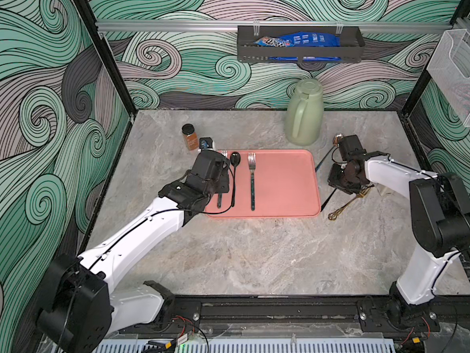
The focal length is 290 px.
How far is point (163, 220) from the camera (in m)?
0.524
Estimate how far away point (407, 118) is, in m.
1.282
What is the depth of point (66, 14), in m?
0.858
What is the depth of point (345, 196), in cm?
97.9
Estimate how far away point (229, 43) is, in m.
1.044
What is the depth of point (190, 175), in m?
0.634
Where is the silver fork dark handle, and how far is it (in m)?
(252, 156), 1.058 m
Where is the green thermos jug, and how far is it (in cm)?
(304, 110), 94.9 cm
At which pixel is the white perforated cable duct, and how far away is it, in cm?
(109, 347), 70.8 cm
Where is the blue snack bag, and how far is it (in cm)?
(297, 39), 94.5 cm
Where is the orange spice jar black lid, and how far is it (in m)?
(188, 129), 1.040 m
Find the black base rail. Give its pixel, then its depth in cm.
(219, 316), 75.9 cm
